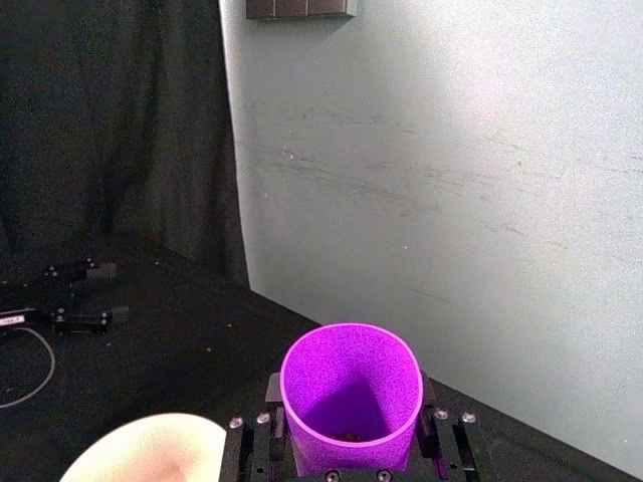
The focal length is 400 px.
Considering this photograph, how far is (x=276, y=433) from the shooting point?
133 mm

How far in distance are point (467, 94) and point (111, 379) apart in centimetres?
69.5

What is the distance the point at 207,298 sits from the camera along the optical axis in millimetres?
668

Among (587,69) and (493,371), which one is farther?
(493,371)

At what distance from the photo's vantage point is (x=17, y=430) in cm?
42.5

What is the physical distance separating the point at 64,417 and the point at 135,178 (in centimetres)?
62.7

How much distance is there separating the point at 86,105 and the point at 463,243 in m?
0.818

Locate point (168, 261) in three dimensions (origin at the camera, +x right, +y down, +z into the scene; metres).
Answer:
(-0.307, 0.041, 0.795)

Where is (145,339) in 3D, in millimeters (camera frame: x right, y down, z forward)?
(-252, 142, 565)

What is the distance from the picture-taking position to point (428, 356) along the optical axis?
88.3 centimetres

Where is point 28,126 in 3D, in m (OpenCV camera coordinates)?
(-0.575, -0.227, 0.771)

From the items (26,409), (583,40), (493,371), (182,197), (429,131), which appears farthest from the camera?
(182,197)

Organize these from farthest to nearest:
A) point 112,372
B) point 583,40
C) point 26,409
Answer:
point 583,40 > point 112,372 > point 26,409

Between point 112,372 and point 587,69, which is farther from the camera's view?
point 587,69

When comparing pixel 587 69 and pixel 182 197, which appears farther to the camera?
pixel 182 197

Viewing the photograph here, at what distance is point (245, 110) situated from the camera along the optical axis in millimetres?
1006

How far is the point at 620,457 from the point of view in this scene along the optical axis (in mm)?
700

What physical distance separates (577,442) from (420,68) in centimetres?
75.5

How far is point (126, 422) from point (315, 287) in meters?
0.634

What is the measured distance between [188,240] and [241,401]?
0.661 metres

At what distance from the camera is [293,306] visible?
112.1 cm

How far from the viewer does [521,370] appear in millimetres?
761

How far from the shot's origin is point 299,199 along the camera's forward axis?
3.202 feet
